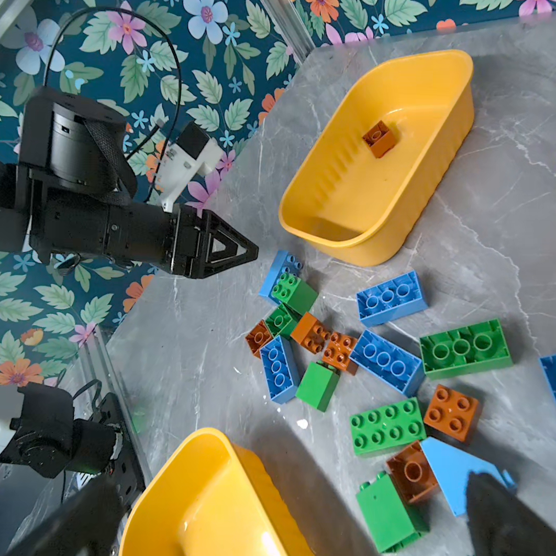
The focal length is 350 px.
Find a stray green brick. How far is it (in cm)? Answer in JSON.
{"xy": [389, 426], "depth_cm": 29.2}
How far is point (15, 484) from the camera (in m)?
0.650
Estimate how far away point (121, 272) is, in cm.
76.5
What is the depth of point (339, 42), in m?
0.705
